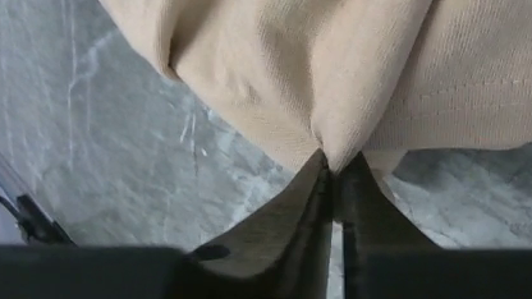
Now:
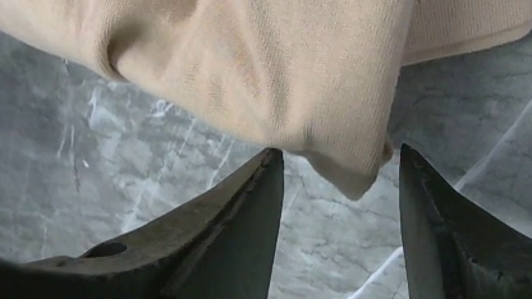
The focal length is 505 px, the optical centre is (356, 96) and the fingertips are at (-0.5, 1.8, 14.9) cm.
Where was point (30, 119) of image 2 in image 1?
[158, 104]
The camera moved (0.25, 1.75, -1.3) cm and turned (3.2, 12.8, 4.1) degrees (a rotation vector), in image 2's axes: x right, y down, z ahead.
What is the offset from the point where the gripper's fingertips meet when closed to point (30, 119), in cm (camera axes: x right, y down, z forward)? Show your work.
In image 1: (158, 104)
Lens distortion: small
With the camera's turn undone = (158, 104) rotated by (-3.2, -12.8, -4.1) degrees = (14, 156)
Disparity in y = 156 - 119 = 37 px
Pixels from centre = 156 - 96 = 60 px
Depth = (focal length * move down - pixels from centre * move ahead) / disparity = (505 * 1.75 - 60 * (-1.3)) / 37 = (883.75 - (-78)) / 37 = 961.75 / 37 = 26.0 cm
Right of the camera ~ -17.0 cm
Down from the camera ~ 1.2 cm
From the fingertips = (right, down, depth) - fingertips = (-17.0, 1.2, 26.0) - (-0.5, 1.8, 14.9) = (-16.5, -0.6, 11.1) cm
If I closed now, would that point be between the fingertips? no
